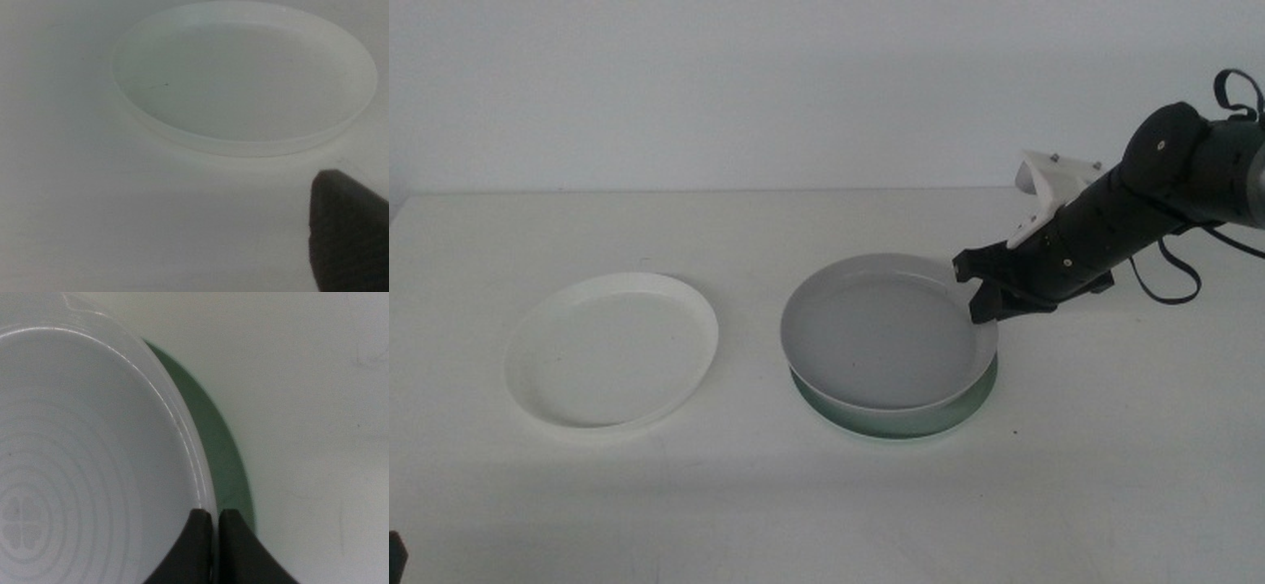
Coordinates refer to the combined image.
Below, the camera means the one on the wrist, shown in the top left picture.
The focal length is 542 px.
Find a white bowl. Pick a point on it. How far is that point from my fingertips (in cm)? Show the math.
Where the fingertips would meet: pixel (154, 210), depth: about 11.9 cm
White bowl: pixel (246, 77), depth: about 40.6 cm
Ahead = object depth - fingertip depth = 40.6 - 11.9 = 28.7 cm
Right of the fingertips: about 7.8 cm
Down from the fingertips: about -3.0 cm
Straight-line distance = sqrt(ahead^2 + right^2 + down^2) = sqrt(28.7^2 + 7.8^2 + (-3.0)^2) = 29.9 cm
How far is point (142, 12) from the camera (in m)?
0.51
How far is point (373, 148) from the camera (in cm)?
33.6
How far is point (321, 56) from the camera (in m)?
0.43
